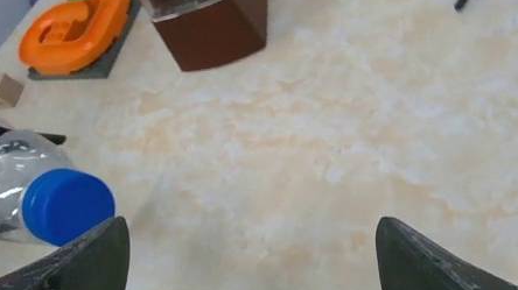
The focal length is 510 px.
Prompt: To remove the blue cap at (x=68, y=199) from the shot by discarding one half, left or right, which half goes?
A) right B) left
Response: B)

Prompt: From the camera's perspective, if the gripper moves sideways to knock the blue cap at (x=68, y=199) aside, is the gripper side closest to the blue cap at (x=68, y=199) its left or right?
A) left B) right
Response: A)

